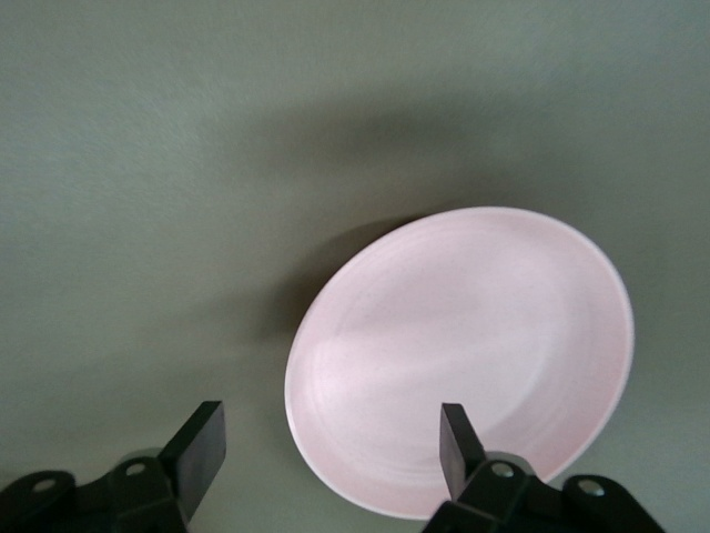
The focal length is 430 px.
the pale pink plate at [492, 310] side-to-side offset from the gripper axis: 9 cm right
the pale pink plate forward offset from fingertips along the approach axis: 9 cm
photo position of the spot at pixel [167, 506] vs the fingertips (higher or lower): lower
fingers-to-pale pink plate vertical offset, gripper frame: 3 cm up
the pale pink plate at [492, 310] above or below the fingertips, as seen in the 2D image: above
